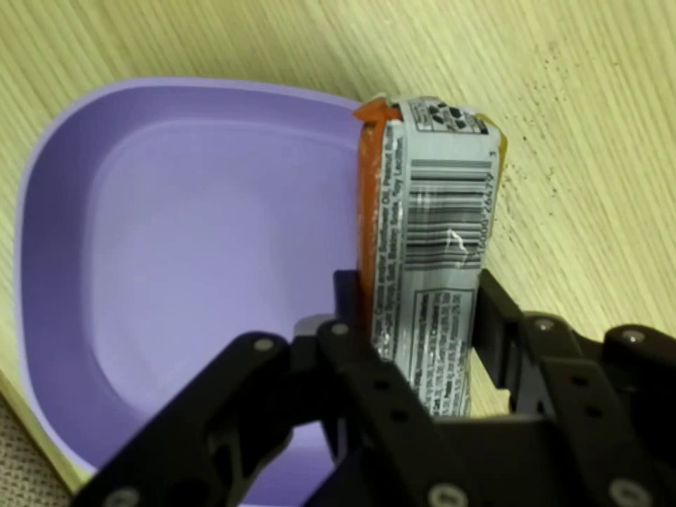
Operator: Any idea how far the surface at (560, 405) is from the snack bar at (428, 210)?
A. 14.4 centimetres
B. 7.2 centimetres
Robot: B
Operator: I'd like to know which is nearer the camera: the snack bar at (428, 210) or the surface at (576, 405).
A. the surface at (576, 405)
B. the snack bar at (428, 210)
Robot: A
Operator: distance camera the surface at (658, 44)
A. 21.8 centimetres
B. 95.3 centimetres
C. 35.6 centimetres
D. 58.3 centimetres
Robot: A
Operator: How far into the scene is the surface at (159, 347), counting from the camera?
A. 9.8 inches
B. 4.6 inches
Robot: A
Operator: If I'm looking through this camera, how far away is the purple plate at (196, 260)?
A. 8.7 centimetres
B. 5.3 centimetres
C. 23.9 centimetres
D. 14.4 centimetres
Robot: C
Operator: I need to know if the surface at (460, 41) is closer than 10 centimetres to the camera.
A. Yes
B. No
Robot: B
